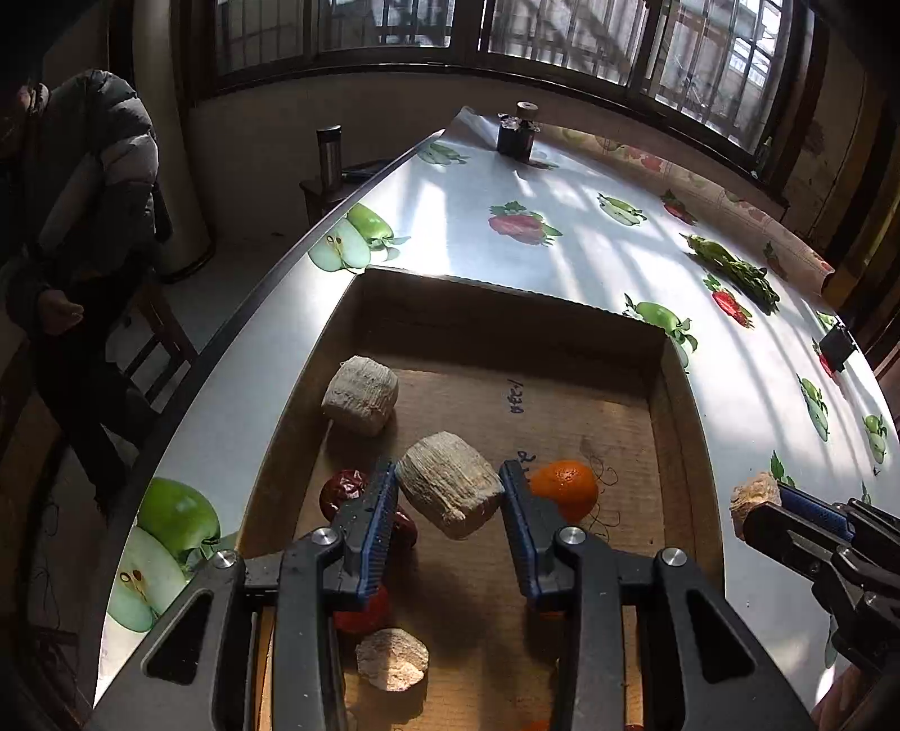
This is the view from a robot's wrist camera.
(1) How wide does the pale ribbed chunk near column 450, row 484 measure? In cm, please.
Solution: 3.4 cm
(2) What's the camera depth reading for the open cardboard box near column 670, row 405? In cm, please.
Solution: 17.9 cm
